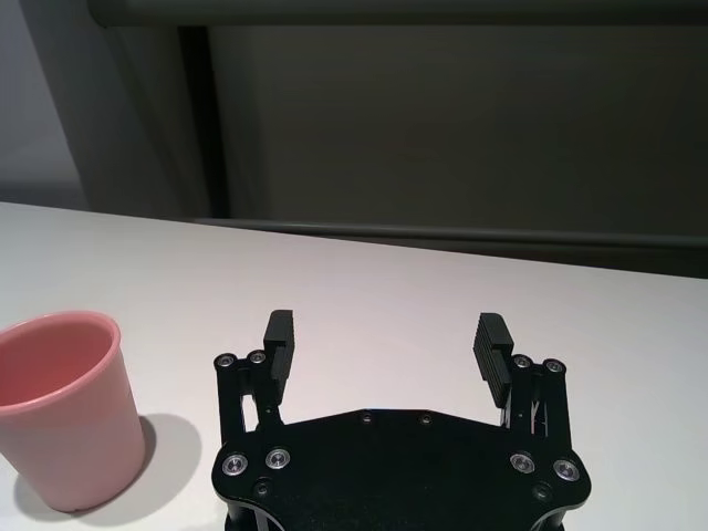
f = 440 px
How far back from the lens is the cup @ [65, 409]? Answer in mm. About 186 millimeters.
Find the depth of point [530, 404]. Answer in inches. About 5.2 inches.
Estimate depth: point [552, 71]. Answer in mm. About 772 millimeters.
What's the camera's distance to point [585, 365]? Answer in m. About 0.309 meters.
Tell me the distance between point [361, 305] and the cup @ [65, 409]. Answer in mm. About 231 millimeters.
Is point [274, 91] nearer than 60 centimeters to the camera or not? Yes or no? No.
